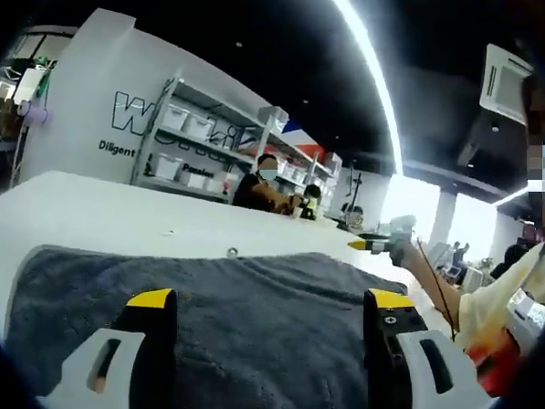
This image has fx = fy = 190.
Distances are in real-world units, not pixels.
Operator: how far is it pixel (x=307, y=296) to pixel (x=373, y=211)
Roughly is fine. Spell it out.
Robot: six thousand three hundred twenty-four millimetres
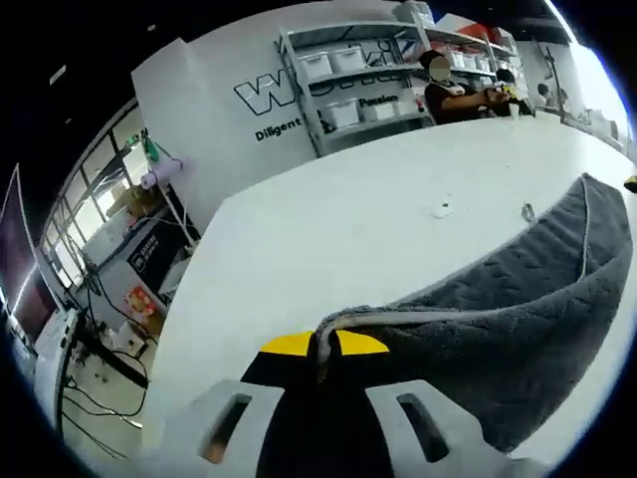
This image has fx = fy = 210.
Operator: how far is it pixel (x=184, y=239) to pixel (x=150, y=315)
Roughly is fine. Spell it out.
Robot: one thousand thirteen millimetres
